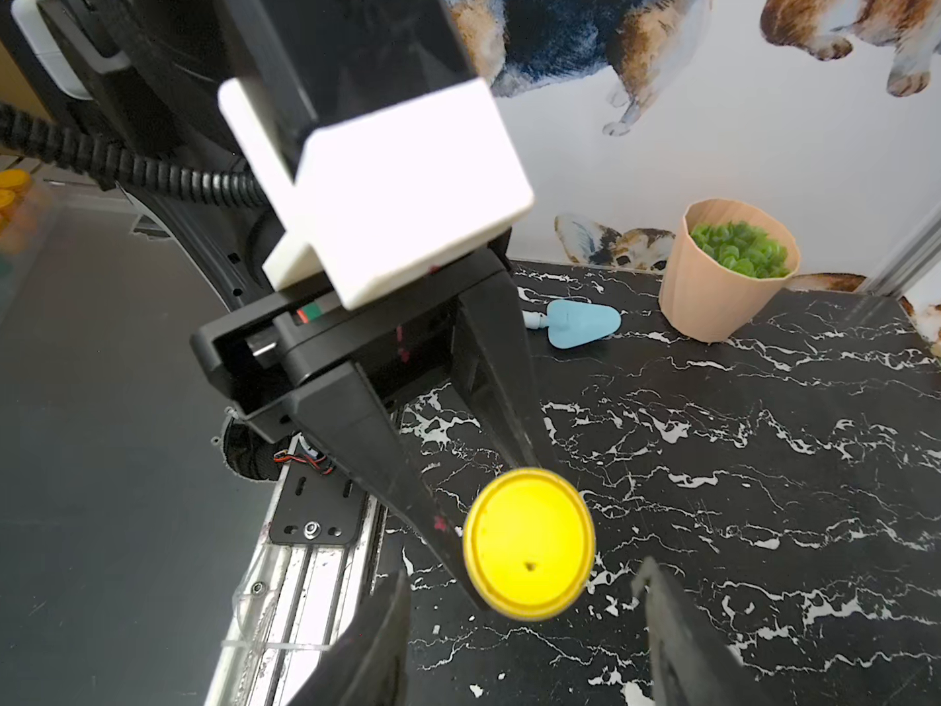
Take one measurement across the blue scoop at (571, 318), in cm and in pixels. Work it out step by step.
Real size ~ 5.9 cm
Edges: (566, 299), (580, 345)
Size in the image = sqrt((580 - 566)**2 + (345 - 299)**2) = 48 px
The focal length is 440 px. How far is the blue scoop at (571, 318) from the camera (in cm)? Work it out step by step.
Distance from the camera = focal length * real size / size in the image = 440 * 5.9 / 48 = 54.1 cm
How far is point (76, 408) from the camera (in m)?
0.408
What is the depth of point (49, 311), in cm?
46.1
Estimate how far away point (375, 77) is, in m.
0.063
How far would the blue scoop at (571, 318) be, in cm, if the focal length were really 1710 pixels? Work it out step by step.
Distance from the camera = focal length * real size / size in the image = 1710 * 5.9 / 48 = 210.2 cm
